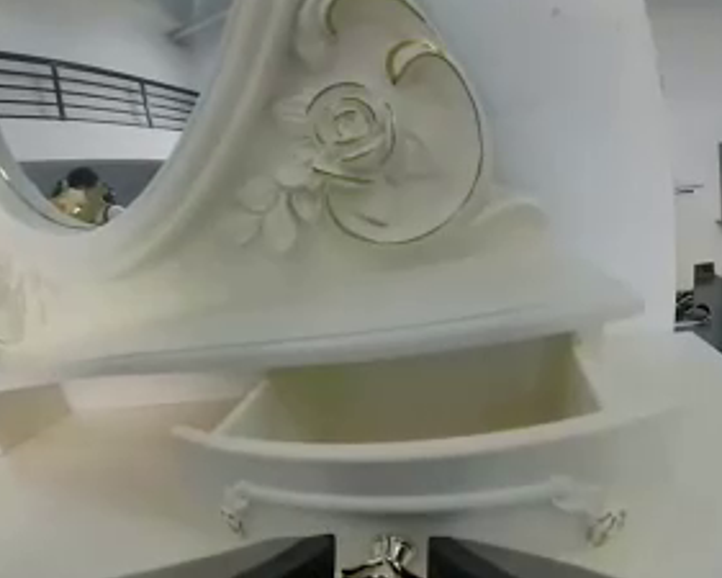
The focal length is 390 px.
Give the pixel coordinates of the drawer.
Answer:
[412,407]

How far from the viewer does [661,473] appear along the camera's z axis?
13.8 cm

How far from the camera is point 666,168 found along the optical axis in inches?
9.72

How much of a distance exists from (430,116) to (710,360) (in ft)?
0.85

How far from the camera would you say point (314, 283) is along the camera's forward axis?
0.30 meters

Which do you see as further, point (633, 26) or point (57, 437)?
point (57, 437)

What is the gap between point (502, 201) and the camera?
25.7 centimetres

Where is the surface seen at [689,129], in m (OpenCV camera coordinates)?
(2.449, -1.307, 2.362)

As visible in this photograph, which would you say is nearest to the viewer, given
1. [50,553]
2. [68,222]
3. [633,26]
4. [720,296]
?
[50,553]

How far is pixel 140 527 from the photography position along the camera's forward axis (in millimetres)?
192

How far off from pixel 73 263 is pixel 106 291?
0.05 m

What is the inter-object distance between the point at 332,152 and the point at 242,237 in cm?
10.2

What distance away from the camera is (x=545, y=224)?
25.8cm

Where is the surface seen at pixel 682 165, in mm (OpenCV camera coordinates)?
(2426, -1036, 2450)

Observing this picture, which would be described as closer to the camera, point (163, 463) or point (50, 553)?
point (50, 553)

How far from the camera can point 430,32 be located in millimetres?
238

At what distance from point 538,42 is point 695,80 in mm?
3425

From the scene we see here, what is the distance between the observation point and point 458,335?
150 mm
